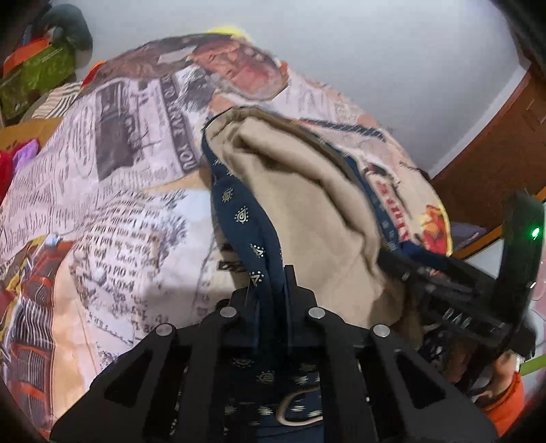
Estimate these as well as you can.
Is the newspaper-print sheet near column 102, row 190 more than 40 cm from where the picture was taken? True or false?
false
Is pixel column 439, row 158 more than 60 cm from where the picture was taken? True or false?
true
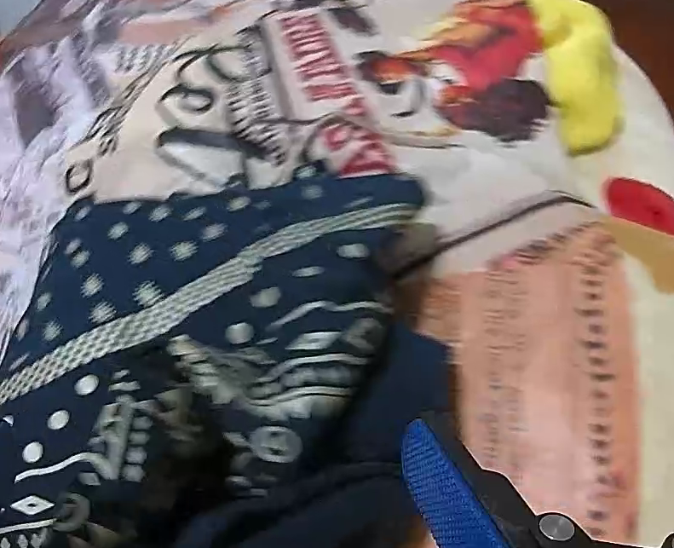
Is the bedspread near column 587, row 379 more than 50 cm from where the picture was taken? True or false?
false
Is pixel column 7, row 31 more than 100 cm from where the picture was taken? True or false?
true
